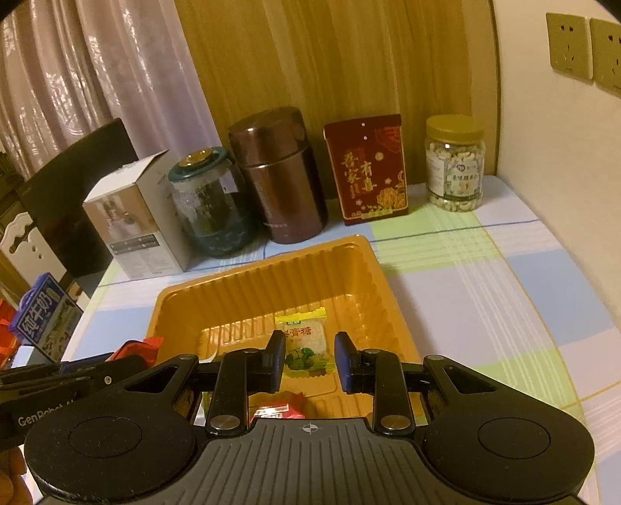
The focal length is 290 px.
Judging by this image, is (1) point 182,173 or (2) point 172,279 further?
(2) point 172,279

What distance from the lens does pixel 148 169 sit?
0.386 m

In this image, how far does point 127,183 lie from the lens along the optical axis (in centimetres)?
35.6

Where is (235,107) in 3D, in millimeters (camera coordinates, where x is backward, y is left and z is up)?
(-412, 122, 265)

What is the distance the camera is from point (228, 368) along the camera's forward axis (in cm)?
8.2

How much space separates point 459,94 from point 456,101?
14mm

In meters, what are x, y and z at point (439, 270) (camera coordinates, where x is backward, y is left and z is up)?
(-0.352, -0.170, -0.002)

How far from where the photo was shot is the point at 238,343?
345 millimetres

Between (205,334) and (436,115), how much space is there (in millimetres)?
507

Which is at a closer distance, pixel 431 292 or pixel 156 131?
pixel 431 292

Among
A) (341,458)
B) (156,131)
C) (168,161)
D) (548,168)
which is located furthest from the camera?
(156,131)

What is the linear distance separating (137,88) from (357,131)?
134.8cm

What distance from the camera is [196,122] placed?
1.203 metres

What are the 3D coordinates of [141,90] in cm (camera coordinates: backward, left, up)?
(-105.1, 83.0, 87.8)

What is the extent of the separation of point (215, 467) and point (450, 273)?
0.364 m

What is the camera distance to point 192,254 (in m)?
0.503

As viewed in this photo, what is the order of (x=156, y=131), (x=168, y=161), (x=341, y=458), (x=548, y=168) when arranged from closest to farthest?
(x=341, y=458), (x=548, y=168), (x=168, y=161), (x=156, y=131)

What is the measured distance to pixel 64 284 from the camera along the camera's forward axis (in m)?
0.716

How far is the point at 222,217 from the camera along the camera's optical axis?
427 mm

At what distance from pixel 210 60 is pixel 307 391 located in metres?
0.485

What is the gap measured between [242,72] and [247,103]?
0.054m

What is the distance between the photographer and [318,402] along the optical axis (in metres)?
0.263
